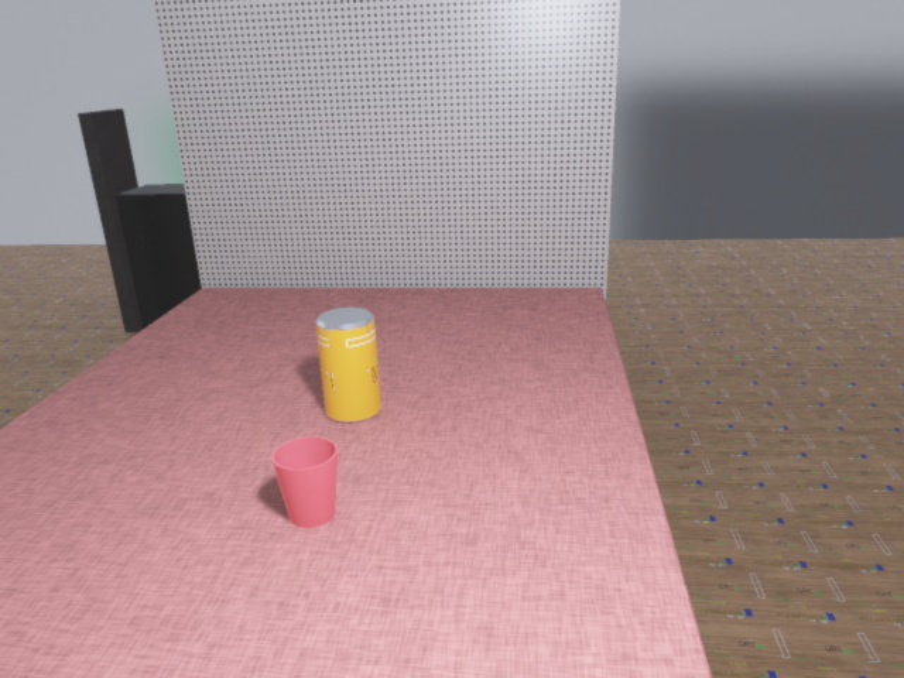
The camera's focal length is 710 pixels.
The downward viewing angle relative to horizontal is 22°.
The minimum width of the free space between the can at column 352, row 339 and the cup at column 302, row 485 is 5.6 inches.
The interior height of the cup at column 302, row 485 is 2.3 inches.
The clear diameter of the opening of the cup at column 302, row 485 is 2.1 inches.
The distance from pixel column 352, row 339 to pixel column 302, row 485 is 8.2 inches.
